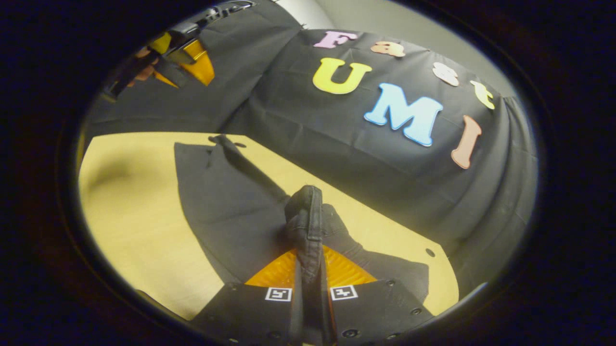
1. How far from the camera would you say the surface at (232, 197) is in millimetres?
That's 233 mm.
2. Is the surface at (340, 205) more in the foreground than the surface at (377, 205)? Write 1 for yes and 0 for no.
1
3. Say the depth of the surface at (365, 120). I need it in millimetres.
About 665 mm.
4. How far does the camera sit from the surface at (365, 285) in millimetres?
Close to 65 mm.
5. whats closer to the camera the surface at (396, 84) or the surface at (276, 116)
The surface at (396, 84), I think.
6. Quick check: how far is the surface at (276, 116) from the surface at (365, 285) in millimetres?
It comes to 975 mm.
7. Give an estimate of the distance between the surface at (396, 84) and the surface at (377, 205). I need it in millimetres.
Estimated: 733 mm.
